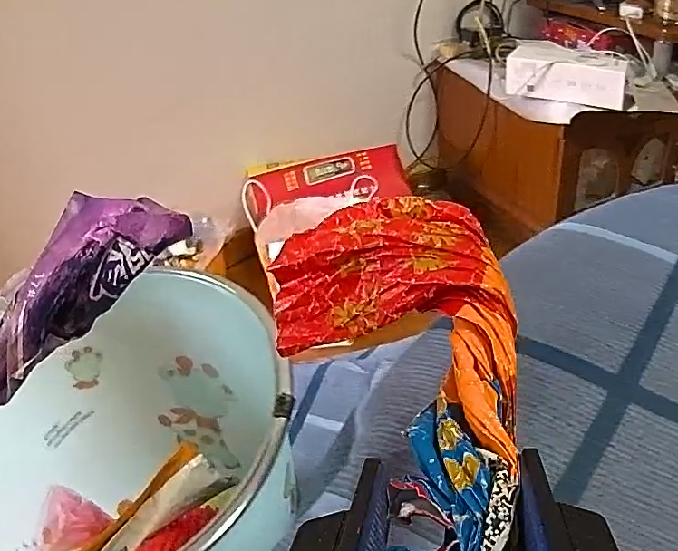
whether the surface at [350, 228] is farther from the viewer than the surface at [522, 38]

no

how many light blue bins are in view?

just one

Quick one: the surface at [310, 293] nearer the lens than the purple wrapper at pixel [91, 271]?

yes

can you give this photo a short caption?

gripper holding a colorful crumpled wrapper beside a bin

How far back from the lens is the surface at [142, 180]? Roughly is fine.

1.26m

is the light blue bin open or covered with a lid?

open, no lid

